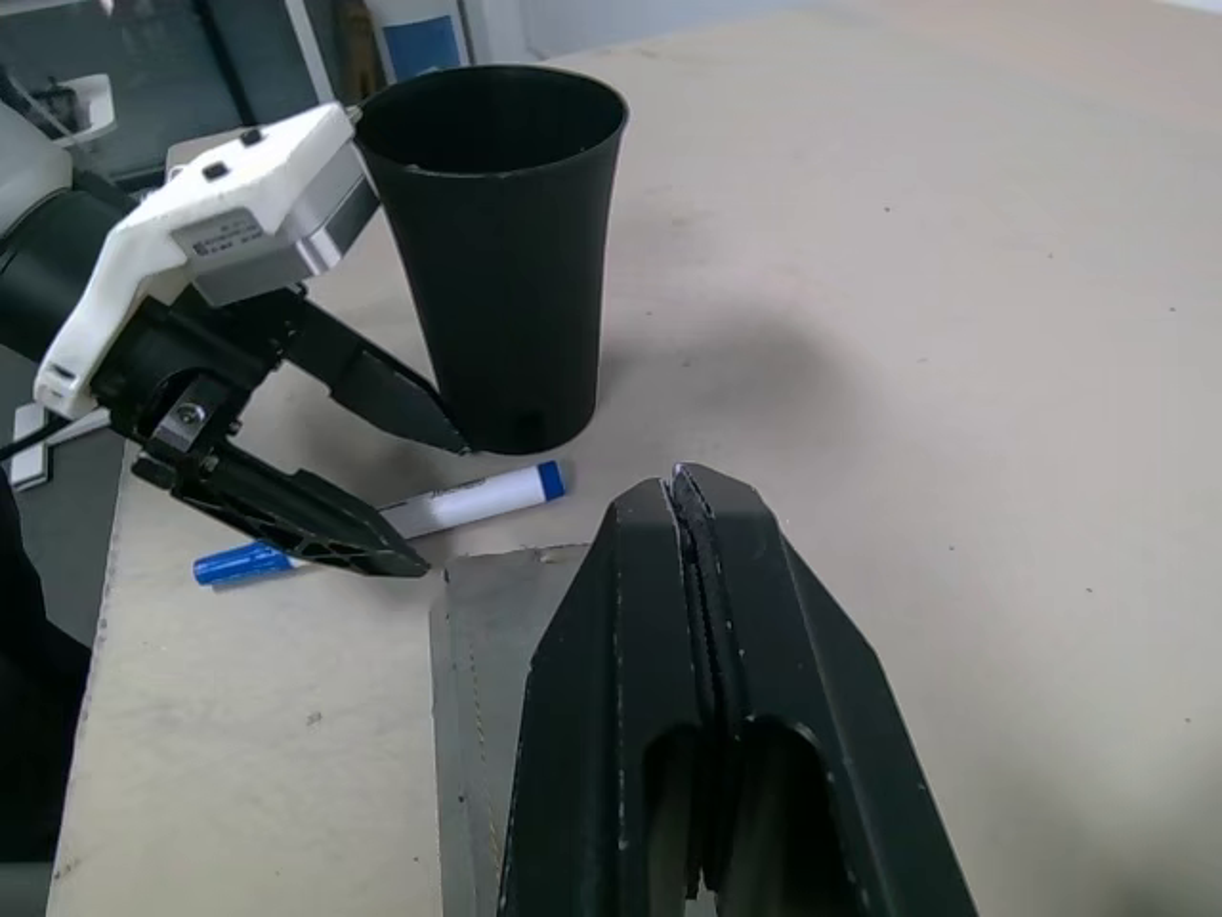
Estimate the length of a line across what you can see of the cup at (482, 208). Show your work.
Real size ≈ 12.9 cm
Edge pixels: (458, 426), (498, 66)
Size in the image = √((498 - 458)² + (426 - 66)²) = 362 px
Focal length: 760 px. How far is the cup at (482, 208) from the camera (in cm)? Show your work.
Depth = focal length × real size / size in the image = 760 × 12.9 / 362 = 27.1 cm
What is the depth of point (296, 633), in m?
0.24
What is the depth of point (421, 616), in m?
0.24
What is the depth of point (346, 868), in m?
0.19
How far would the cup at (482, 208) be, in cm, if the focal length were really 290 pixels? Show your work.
Depth = focal length × real size / size in the image = 290 × 12.9 / 362 = 10.3 cm
